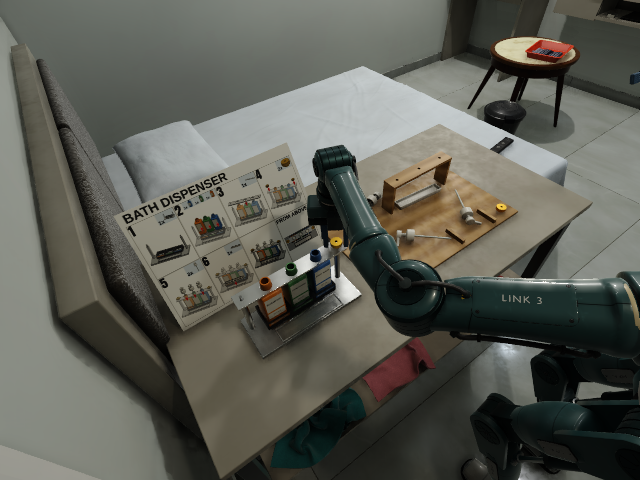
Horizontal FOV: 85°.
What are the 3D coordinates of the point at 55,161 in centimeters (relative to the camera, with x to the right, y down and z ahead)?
(-63.7, -18.9, 84.4)

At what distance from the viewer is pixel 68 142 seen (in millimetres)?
1003

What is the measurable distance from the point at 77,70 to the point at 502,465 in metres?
2.777

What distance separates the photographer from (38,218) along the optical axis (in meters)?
0.734

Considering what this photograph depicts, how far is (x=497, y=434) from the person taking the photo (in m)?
0.902

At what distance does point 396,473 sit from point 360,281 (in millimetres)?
859

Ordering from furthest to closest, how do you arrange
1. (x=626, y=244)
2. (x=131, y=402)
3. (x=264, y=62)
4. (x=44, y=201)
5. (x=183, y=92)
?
(x=264, y=62) → (x=183, y=92) → (x=626, y=244) → (x=44, y=201) → (x=131, y=402)

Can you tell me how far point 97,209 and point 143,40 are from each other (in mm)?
1912

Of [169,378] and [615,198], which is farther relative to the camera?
[615,198]

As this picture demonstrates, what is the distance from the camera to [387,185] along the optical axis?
0.988 m

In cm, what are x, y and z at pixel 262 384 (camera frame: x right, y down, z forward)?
(-12.0, 30.1, 73.0)

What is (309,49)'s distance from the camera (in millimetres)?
2857

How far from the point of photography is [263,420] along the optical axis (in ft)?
2.239

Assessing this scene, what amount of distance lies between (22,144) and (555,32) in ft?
12.988

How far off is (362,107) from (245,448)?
1.905 meters

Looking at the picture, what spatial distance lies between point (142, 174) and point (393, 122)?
1.315 m

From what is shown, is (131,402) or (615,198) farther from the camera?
(615,198)

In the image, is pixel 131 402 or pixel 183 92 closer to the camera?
pixel 131 402

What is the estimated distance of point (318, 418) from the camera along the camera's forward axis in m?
1.018

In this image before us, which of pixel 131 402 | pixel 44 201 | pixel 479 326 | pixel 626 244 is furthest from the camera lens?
pixel 626 244

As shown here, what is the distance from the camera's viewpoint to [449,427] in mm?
1371

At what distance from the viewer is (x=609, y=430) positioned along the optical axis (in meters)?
0.708

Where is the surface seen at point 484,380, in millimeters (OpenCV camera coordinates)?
(697, 595, 1484)
